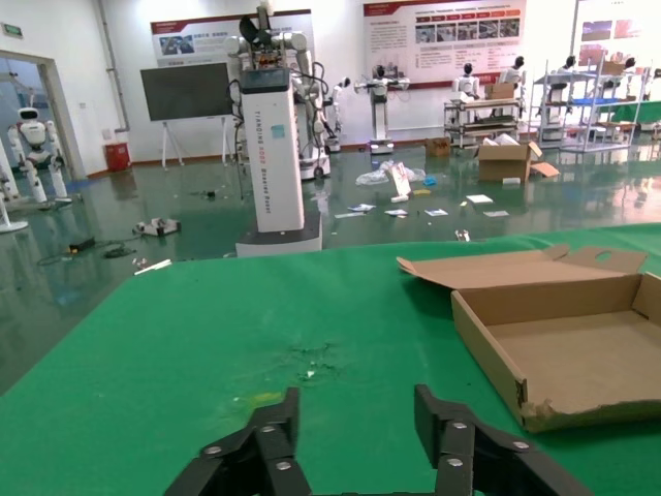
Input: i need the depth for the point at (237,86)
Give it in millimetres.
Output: About 2167 millimetres
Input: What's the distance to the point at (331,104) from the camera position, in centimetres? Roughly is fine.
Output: About 596 centimetres
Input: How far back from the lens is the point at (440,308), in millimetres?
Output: About 583 millimetres
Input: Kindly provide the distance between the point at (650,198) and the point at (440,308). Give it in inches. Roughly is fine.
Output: About 152 inches
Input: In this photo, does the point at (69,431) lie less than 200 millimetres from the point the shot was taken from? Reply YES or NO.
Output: NO
